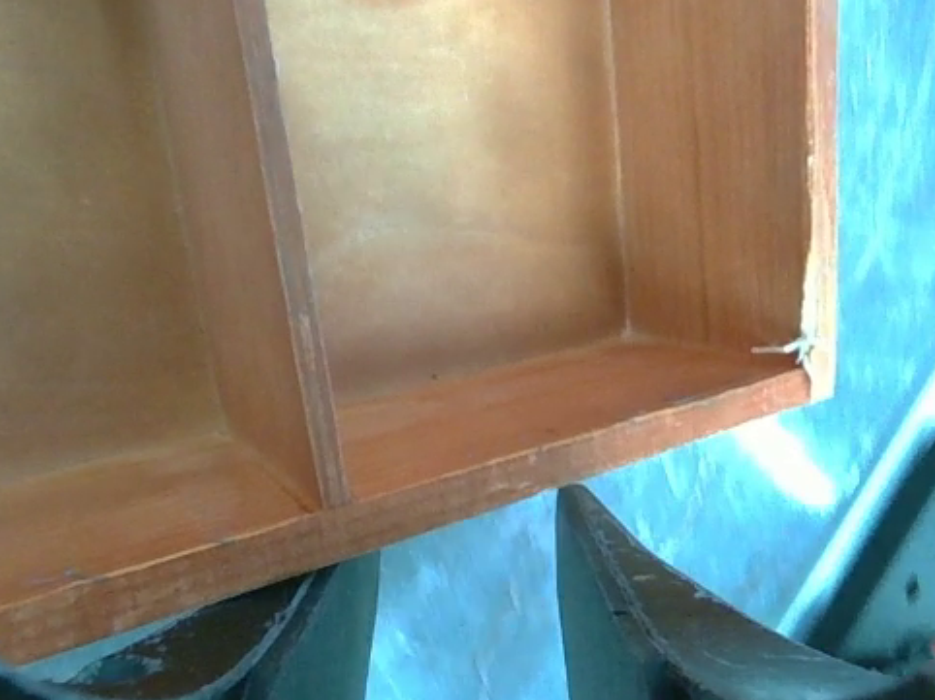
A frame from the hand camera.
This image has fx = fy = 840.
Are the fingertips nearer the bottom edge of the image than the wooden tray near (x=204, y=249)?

Yes.

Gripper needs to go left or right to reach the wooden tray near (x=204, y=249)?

Left.

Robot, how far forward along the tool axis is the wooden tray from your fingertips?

~1.1 cm.

